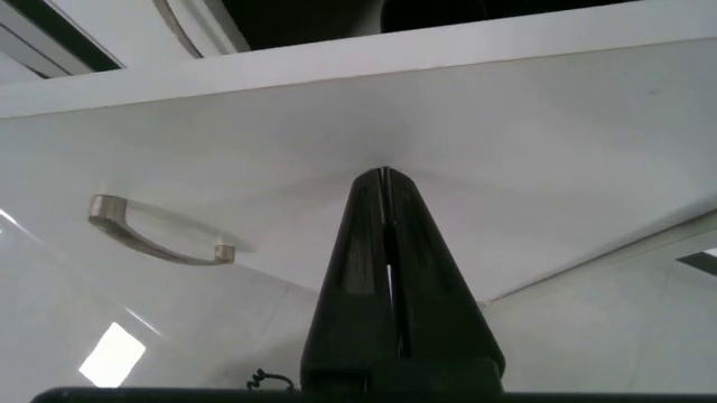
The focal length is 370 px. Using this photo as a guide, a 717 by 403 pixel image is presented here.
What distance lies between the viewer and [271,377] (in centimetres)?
87.2

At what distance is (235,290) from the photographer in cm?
96.2

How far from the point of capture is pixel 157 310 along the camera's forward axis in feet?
3.257

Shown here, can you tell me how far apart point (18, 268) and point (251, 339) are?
2.764 feet

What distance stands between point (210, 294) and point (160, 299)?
5.97 inches

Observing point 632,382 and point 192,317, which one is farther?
point 192,317

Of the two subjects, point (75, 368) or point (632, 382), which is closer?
point (632, 382)

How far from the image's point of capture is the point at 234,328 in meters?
0.931

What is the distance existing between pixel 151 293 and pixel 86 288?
22.5 cm

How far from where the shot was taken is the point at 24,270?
3.717ft

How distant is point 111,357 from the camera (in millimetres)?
973

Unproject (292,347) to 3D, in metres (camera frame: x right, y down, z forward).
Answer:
(-0.155, 0.364, 0.891)

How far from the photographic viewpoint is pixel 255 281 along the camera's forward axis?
37.89 inches

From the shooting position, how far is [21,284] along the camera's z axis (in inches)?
43.96

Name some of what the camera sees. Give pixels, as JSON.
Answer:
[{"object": "handle", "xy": [110, 211]}]

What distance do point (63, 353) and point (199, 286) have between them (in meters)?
0.435

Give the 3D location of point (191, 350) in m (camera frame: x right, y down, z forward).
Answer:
(-0.427, 0.394, 0.937)
